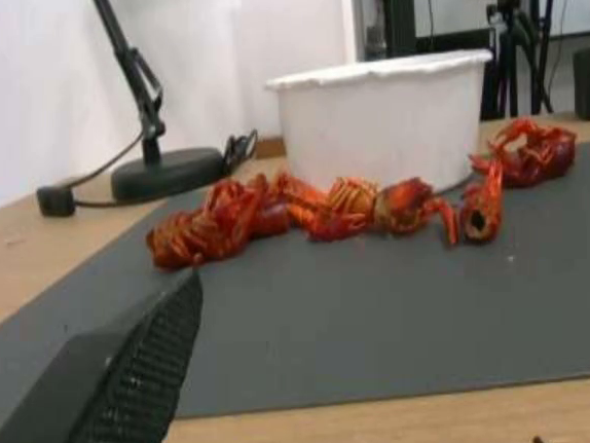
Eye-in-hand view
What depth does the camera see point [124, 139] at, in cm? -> 86.9 cm
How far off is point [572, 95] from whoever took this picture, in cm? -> 247.6 cm
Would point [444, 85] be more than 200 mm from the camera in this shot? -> Yep
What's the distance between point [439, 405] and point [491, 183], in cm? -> 20.1 cm
